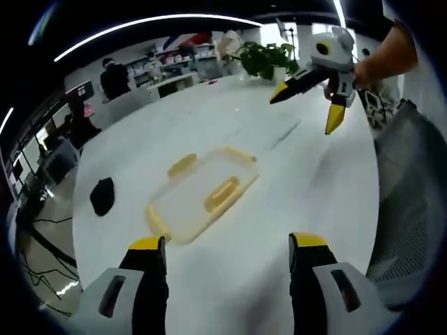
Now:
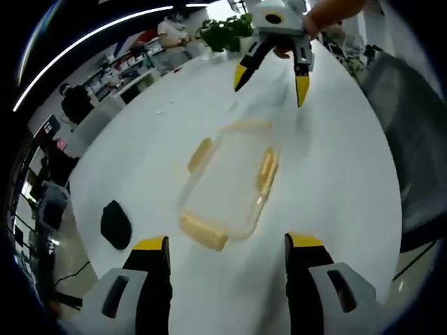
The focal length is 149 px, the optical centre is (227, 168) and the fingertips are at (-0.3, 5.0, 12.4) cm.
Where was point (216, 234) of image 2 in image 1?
[162, 230]
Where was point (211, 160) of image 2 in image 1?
[192, 174]
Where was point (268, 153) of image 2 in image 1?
[230, 181]
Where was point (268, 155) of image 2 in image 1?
[229, 183]
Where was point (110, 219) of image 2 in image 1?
[101, 191]
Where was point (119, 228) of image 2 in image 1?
[104, 199]
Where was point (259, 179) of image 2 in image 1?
[209, 201]
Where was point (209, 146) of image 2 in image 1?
[193, 161]
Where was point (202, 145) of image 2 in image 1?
[185, 158]
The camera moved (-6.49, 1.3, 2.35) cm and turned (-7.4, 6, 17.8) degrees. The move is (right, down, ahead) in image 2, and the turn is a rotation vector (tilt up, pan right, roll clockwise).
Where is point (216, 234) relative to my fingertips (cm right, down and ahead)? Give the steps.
In image 1: (162, 230)
Lens distortion: too large to triangulate
Depth by eye ≈ 14.6 cm
Right of the camera ≈ -1.2 cm
Down from the camera ≈ 7.1 cm
Offset = (right, down, depth) - fingertips = (-1.2, 7.1, 14.6) - (-0.3, 5.0, 12.4) = (-0.9, 2.1, 2.2) cm
Would closing now pinch that exact spot? no
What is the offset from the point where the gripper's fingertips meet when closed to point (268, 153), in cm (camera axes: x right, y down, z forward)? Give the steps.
In image 1: (230, 181)
Lens distortion: small
Corrected for the turn = (230, 181) rotated by (7.4, -6, -17.8) degrees = (215, 163)
Shift in x = 215 - 268 = -53 px
Pixels from centre = 215 - 227 = -12 px
Depth = (focal length * move right - pixels from centre * move ahead) / shift = (149 * (-6.49) - (-12) * 2.35) / (-53) = (-967.01 - (-28.2)) / (-53) = -938.81 / (-53) = 17.7 cm
Right of the camera = (x - centre x) * depth / focal length = (268 - 227) * 17.7 / 149 = 4.9 cm
Down from the camera = (y - centre y) * depth / focal length = (153 - 168) * 17.7 / 149 = -1.8 cm
Offset = (right, down, depth) - fingertips = (4.9, -1.8, 17.7) - (-0.3, 5.0, 12.4) = (5.2, -6.8, 5.3) cm
Would closing now pinch that exact spot? no
